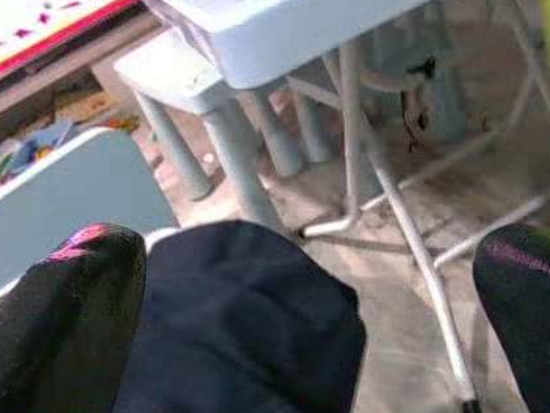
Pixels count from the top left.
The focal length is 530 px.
The Euclidean distance from the surface at x=378, y=250 to the surface at x=187, y=275 measures 857 mm.
The Euclidean distance from the surface at x=33, y=405 to the surface at x=81, y=311 measures 14 mm.
The Euclidean distance from the surface at x=212, y=336 to the surface at x=241, y=269 measures 63 mm.
The camera sees the surface at x=187, y=275 at a depth of 378 mm.
Measured from the camera, the surface at x=212, y=336 is 323 mm away.
Of the surface at x=378, y=250 and the surface at x=33, y=405, the camera is closer to the surface at x=33, y=405.
As for the surface at x=81, y=311 and the surface at x=241, y=269, the farther away is the surface at x=241, y=269.
